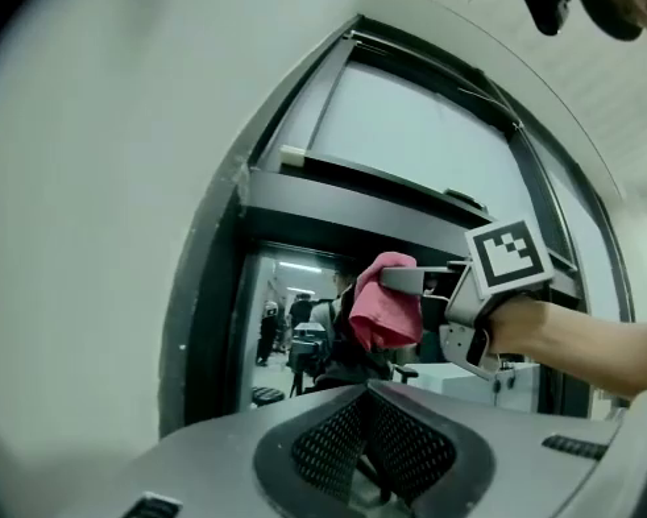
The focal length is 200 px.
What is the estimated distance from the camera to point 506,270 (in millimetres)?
119

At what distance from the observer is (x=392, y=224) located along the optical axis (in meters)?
0.26

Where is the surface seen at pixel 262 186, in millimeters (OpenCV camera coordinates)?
(-80, -94, 257)

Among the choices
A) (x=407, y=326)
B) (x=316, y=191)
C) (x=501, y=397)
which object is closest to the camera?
(x=407, y=326)

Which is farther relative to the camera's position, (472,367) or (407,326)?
(407,326)

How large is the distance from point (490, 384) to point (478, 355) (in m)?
1.47

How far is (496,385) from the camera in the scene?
901 millimetres

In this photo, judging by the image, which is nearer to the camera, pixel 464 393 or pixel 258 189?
pixel 258 189

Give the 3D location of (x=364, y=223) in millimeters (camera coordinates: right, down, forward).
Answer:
(52, -48, 256)

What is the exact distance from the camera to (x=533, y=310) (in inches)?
4.38

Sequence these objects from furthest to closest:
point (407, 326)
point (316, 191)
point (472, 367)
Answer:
point (316, 191), point (407, 326), point (472, 367)

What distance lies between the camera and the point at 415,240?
0.26 m

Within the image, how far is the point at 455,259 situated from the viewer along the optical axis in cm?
26.7

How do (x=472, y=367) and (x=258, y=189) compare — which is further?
(x=258, y=189)

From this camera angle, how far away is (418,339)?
0.21 metres

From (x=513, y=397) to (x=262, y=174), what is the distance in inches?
79.60

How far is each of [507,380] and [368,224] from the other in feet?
5.81

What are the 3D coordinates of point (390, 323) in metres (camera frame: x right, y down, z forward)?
(0.079, 0.077, 0.217)

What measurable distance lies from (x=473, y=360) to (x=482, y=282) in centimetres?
8.5

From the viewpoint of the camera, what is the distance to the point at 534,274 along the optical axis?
101 millimetres

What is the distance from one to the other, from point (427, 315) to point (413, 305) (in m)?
0.02

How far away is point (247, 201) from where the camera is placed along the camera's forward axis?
24.7 cm

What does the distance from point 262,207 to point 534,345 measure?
0.33 m
